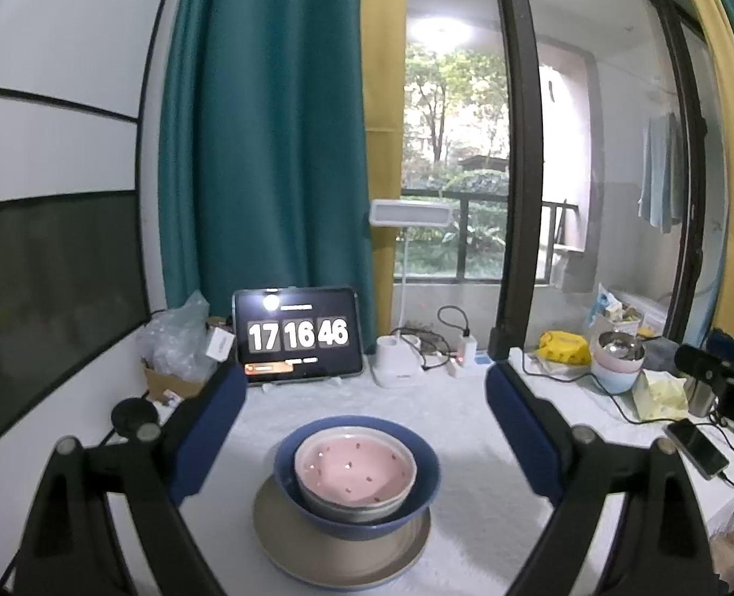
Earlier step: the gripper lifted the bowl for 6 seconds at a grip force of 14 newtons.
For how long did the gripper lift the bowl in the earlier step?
6 seconds
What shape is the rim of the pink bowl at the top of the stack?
The rim of the pink bowl is round.
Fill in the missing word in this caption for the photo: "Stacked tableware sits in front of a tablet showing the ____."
Time
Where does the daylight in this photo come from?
Through the window
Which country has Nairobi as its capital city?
Nairobi is the capital city of Kenya.
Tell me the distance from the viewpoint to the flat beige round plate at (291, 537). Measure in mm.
Around 290 mm
